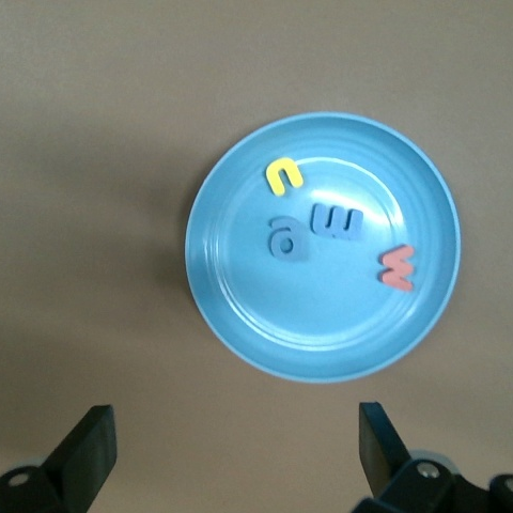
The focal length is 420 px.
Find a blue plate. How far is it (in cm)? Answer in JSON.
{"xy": [323, 245], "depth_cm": 31.3}
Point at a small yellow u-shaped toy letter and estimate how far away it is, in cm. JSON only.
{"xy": [285, 165], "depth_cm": 29.6}
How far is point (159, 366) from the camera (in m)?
0.343
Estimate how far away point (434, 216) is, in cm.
29.9
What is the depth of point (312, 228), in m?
0.310
